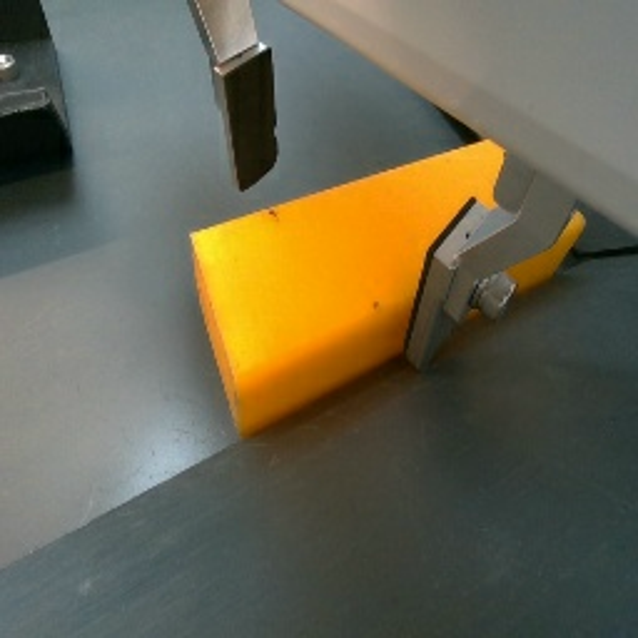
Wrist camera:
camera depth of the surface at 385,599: 0.07 m
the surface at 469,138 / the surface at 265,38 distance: 0.14 m
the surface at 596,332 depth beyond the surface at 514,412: 0.02 m
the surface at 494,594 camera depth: 0.06 m
